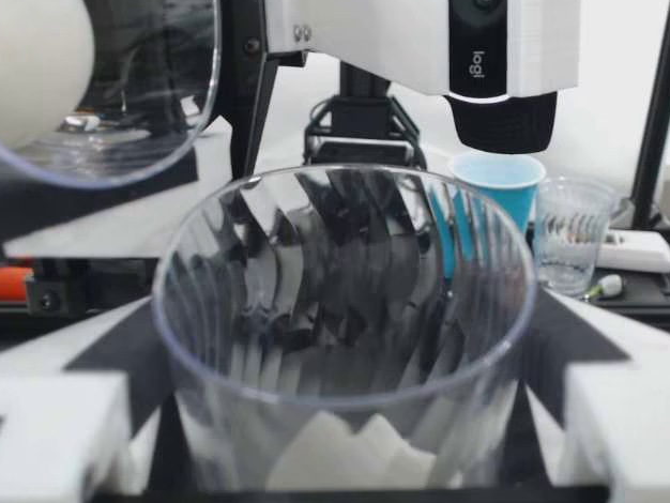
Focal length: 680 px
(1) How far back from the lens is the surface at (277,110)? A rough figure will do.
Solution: About 89 cm.
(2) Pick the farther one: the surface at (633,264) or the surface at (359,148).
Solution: The surface at (633,264).
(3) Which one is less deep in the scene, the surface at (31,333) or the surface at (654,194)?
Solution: The surface at (31,333).
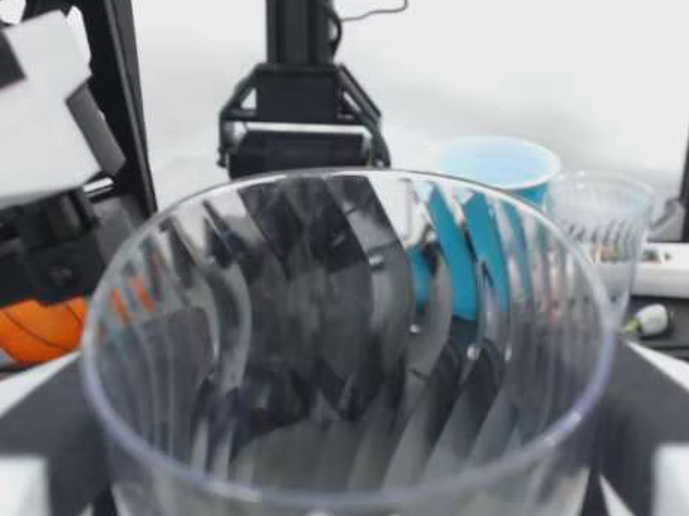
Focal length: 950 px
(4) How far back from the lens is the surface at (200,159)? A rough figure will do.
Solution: About 90 cm.
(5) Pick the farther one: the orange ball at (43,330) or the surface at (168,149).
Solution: The surface at (168,149).
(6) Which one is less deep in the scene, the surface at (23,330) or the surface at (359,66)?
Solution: The surface at (23,330).
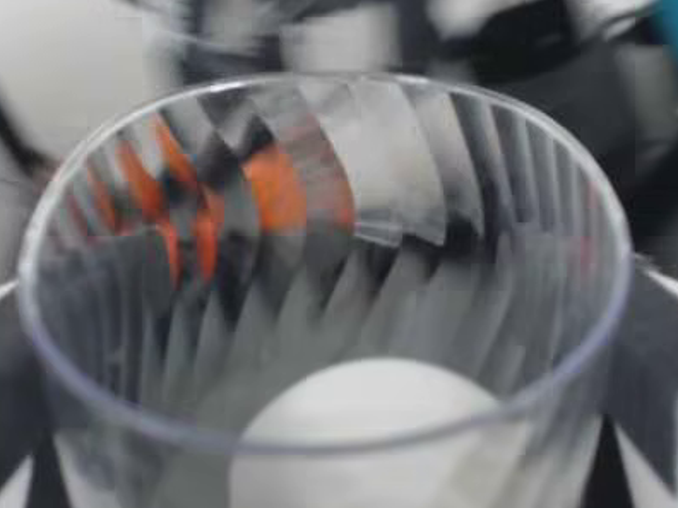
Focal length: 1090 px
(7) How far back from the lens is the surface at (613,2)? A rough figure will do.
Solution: About 84 cm.
